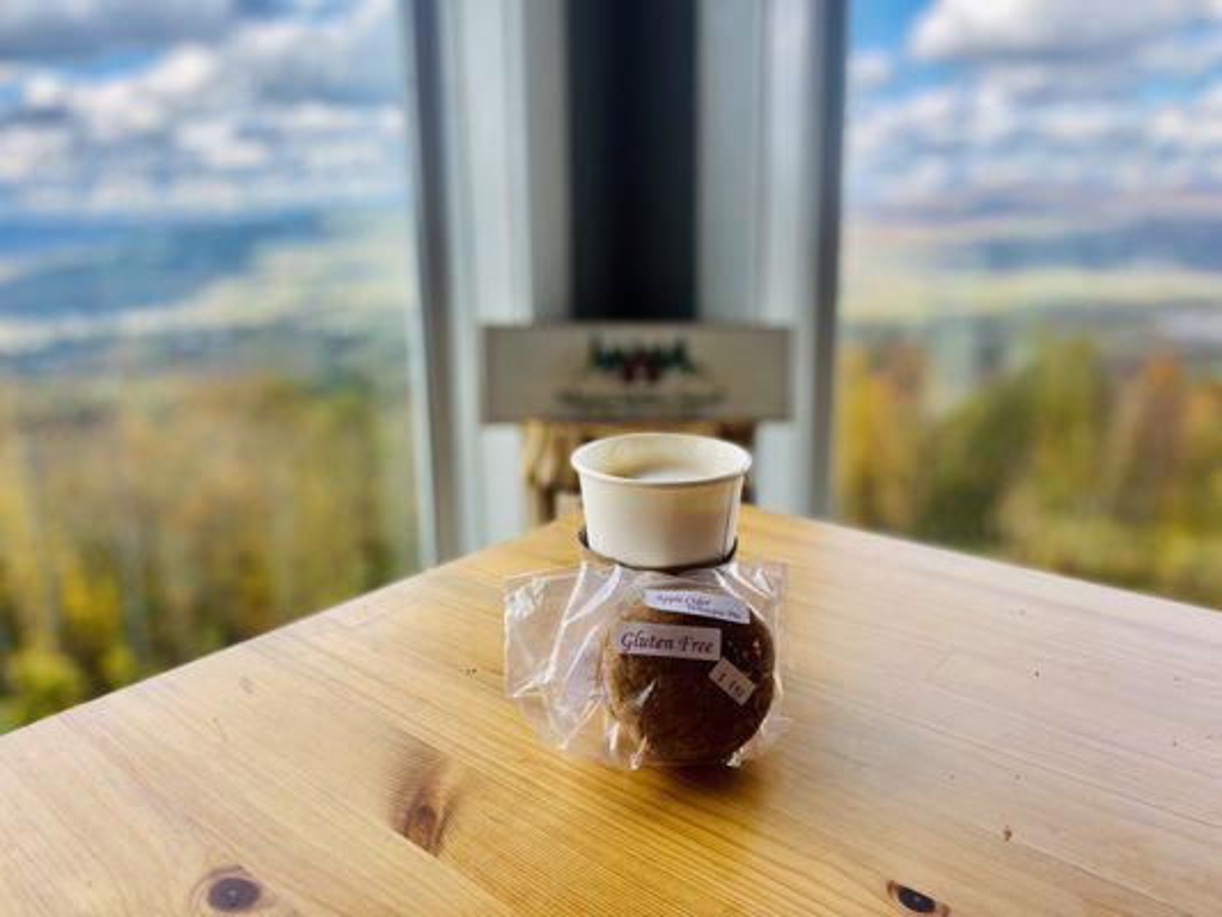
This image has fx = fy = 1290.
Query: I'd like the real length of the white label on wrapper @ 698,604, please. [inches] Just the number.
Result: 1.9
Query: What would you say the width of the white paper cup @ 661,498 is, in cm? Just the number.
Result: 7.6
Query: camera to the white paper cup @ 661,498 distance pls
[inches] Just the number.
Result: 23.9
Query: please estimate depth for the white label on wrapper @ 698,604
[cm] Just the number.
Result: 57.8
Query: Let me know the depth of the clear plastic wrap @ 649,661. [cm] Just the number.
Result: 57.3
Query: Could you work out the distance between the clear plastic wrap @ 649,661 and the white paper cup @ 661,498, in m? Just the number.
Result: 0.079
